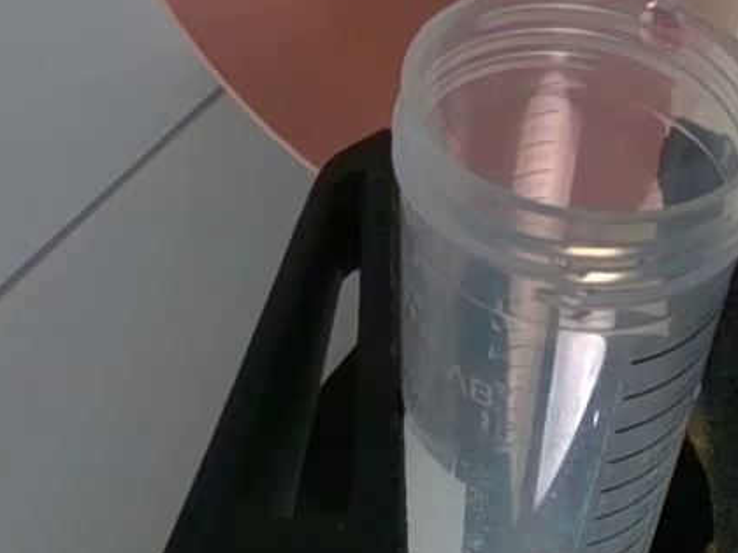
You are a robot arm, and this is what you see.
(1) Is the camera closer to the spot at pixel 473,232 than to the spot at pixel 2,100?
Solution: yes
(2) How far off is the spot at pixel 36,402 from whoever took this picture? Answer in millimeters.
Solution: Close to 478 mm.
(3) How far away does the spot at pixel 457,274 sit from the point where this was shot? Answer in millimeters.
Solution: I'd estimate 101 mm.
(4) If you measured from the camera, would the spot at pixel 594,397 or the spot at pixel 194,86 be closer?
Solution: That's the spot at pixel 594,397.
